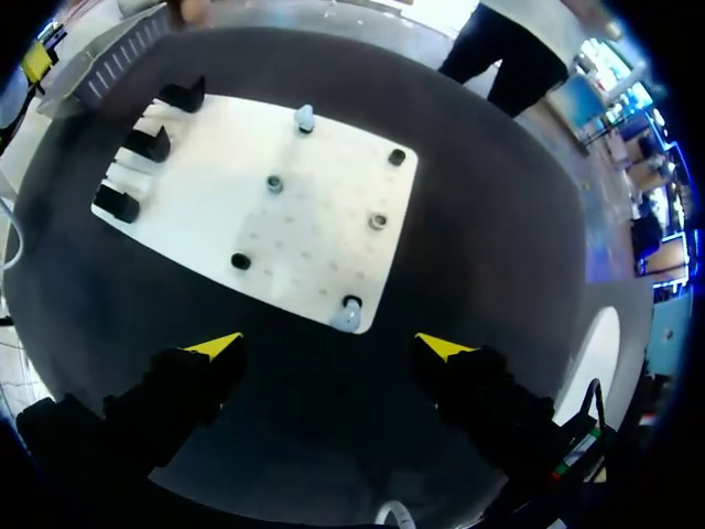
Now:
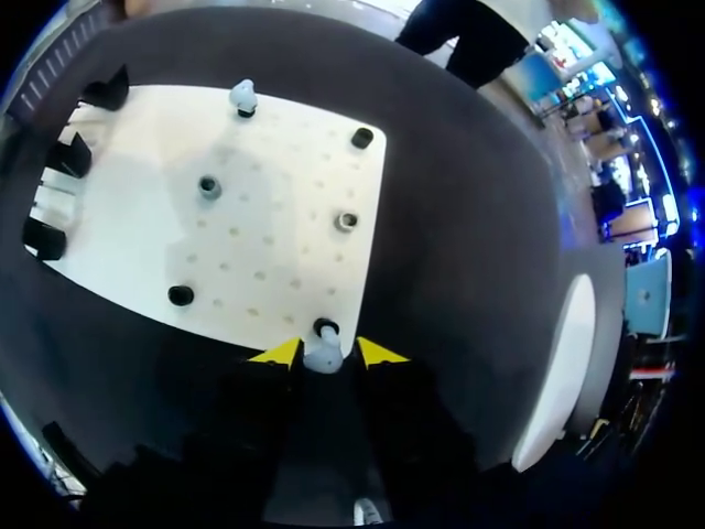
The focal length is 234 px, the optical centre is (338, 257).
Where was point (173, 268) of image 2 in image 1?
[238, 241]
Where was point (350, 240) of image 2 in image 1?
[380, 237]
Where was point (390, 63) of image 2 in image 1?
[432, 92]
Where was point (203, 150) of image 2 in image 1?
[270, 155]
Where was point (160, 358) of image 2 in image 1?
[209, 312]
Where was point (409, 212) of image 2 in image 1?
[433, 221]
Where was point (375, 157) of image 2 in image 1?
[406, 173]
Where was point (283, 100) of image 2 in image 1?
[336, 122]
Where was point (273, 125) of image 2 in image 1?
[327, 142]
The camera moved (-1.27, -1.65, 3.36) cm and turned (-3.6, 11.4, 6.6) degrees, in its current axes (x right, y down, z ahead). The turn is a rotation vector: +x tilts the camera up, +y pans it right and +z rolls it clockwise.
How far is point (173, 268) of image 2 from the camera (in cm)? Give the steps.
In image 1: (238, 241)
Lens distortion: too large to triangulate
Depth ≈ 10.5 cm
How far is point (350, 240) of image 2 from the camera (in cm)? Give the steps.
In image 1: (380, 237)
Lens distortion: small
With the camera's turn undone = (380, 237) rotated by (3.6, -11.4, -6.6) degrees = (330, 220)
Disparity in x = 330 - 350 = -20 px
Pixels from centre = 330 - 338 = -8 px
Depth = (focal length * move right - pixels from centre * move ahead) / disparity = (234 * (-1.27) - (-8) * 3.36) / (-20) = (-297.18 - (-26.88)) / (-20) = -270.3 / (-20) = 13.5 cm
